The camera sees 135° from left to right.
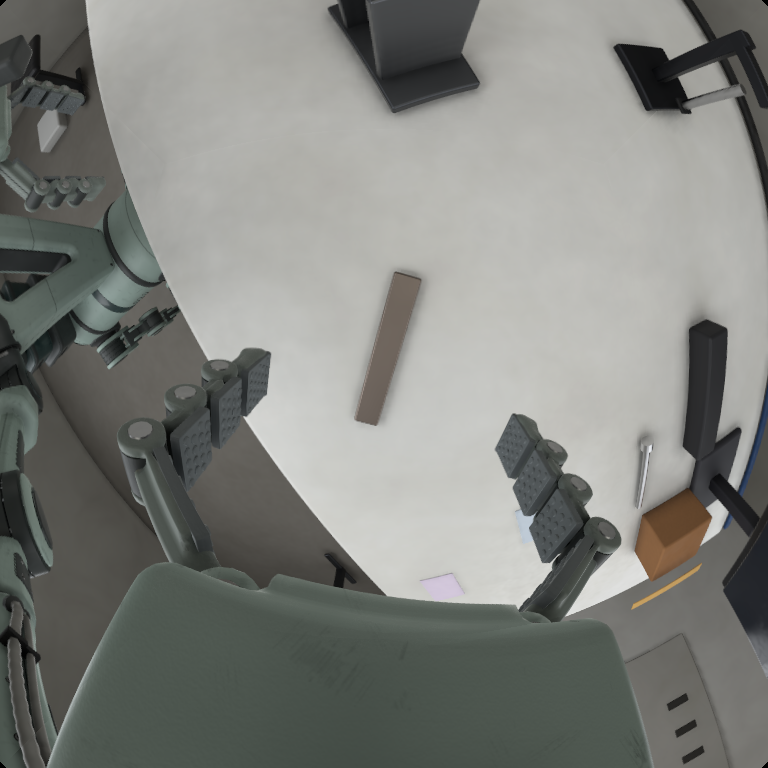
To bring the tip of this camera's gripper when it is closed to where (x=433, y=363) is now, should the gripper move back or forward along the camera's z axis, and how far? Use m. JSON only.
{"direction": "forward", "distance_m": 0.288}

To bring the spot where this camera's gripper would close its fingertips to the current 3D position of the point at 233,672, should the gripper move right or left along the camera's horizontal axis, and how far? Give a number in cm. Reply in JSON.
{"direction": "left", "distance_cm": 2.0}

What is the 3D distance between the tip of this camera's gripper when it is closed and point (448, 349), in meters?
0.297

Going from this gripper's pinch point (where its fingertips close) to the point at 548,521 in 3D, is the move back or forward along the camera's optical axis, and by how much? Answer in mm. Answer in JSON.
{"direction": "back", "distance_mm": 52}

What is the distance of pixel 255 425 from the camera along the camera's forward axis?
494 mm

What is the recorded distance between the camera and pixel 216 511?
169.2 centimetres

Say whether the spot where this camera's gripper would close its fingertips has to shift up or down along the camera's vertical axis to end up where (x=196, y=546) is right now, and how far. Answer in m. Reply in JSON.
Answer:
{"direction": "down", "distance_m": 0.025}

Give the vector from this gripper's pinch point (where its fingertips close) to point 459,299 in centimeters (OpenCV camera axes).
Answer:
(9.4, -11.8, 25.0)

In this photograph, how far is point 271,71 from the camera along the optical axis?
0.271 meters

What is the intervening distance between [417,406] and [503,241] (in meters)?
0.257

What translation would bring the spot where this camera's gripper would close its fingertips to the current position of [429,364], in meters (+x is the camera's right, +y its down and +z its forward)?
(0.059, -0.036, 0.289)

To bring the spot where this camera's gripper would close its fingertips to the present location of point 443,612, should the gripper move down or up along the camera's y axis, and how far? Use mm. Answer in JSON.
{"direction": "down", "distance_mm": 28}

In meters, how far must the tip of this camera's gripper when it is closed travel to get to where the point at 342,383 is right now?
0.313

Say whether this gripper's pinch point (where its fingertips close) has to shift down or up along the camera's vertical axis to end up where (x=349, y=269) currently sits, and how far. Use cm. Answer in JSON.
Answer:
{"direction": "up", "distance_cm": 15.3}

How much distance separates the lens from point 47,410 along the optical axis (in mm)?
1361

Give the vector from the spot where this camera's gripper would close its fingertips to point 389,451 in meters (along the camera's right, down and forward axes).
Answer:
(0.006, 0.097, 0.352)

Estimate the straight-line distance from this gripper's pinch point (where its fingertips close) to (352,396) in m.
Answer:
0.319

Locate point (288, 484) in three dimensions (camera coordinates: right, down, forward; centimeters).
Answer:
(-48.4, 50.9, 154.5)

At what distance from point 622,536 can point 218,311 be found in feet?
3.234

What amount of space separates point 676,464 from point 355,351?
0.733 metres
